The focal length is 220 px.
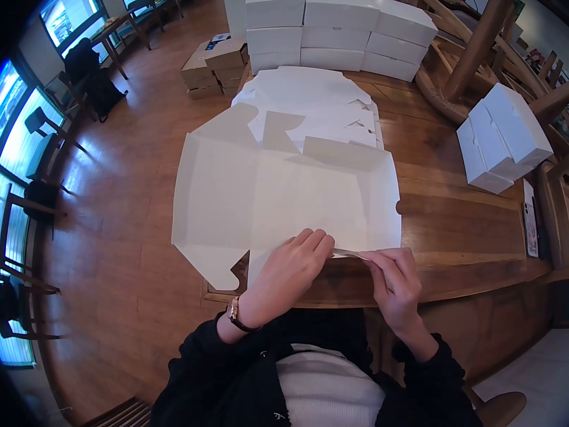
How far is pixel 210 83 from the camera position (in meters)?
1.35

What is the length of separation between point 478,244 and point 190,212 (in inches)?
21.90

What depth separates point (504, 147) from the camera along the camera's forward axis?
248 mm

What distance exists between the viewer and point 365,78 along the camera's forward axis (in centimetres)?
47.6

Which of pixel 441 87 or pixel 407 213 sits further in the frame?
pixel 441 87

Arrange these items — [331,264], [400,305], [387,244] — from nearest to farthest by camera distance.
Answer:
[400,305] → [387,244] → [331,264]

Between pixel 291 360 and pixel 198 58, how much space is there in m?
1.77

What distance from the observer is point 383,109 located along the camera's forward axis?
0.44 metres

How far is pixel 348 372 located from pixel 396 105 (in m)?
0.59

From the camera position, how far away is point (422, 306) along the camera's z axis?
0.53m

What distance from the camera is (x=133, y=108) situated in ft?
5.29

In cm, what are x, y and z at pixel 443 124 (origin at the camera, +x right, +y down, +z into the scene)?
(41.1, -23.8, 42.6)

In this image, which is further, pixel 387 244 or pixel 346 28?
pixel 346 28

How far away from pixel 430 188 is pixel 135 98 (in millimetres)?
2586

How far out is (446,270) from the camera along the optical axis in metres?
0.33

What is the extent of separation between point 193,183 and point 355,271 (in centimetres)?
28.6

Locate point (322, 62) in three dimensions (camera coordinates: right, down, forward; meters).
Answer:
(0.088, -0.388, 0.460)

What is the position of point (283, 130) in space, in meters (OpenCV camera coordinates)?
(-0.003, -0.132, 0.332)

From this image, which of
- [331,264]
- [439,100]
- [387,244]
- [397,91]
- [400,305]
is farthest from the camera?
[397,91]

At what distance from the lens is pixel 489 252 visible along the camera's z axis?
0.32 m

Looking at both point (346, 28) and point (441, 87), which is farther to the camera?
point (441, 87)

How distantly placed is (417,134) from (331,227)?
0.33m

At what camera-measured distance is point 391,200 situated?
11.53 inches
